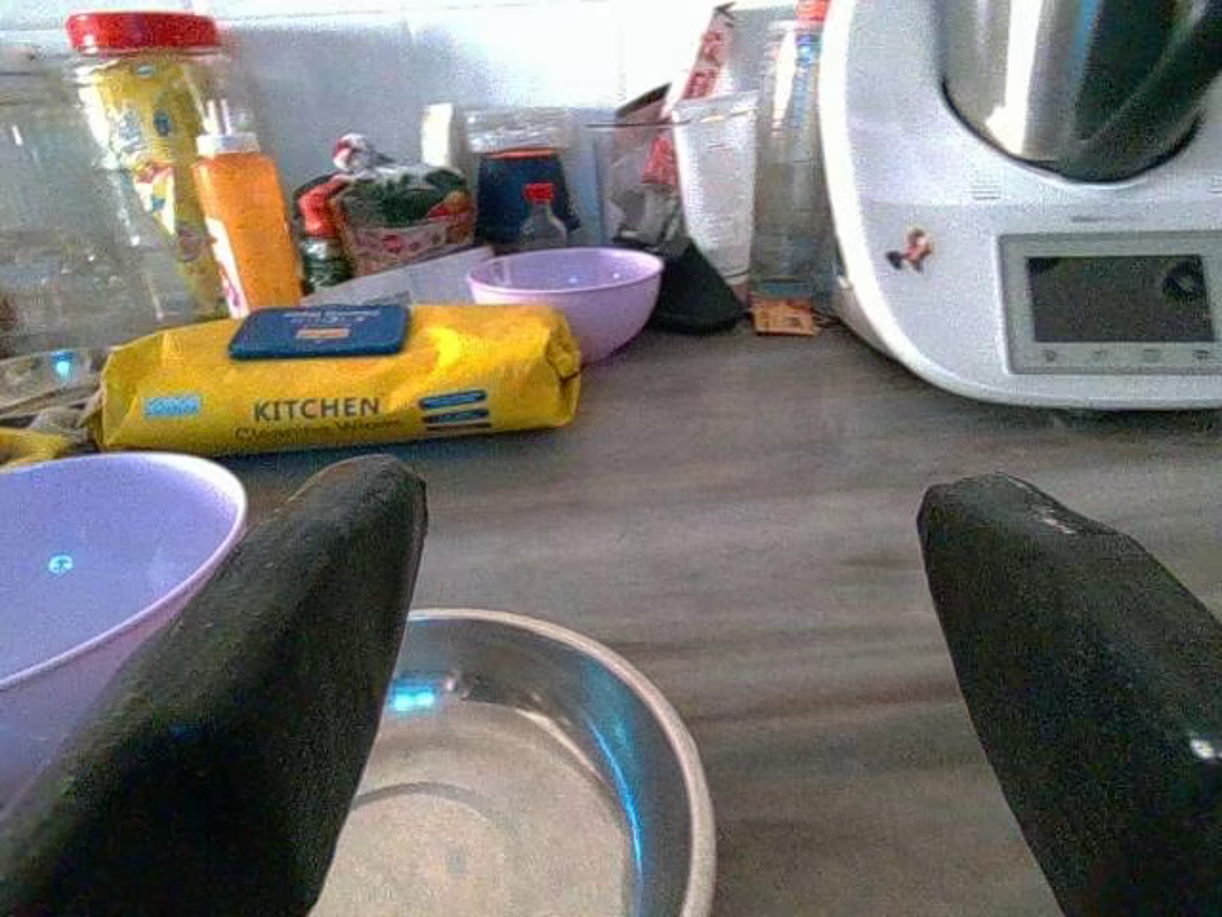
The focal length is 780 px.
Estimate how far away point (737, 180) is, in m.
0.597
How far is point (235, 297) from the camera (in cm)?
53.1
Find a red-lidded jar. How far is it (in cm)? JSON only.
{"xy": [144, 106], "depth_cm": 59.6}
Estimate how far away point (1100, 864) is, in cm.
6.7
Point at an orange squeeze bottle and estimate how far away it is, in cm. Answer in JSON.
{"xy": [249, 220], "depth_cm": 51.1}
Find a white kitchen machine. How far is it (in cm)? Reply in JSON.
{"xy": [1032, 209], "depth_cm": 42.4}
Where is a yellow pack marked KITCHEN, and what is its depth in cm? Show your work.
Position in the image: (344, 383)
Edge pixels: (101, 391), (579, 359)
Span in the image = sqrt((579 - 101)**2 + (391 - 359)**2) = 479 px
True span ~ 23.8 cm
Depth = focal length * true span / span in the image = 780 * 23.8 / 479 = 38.8 cm
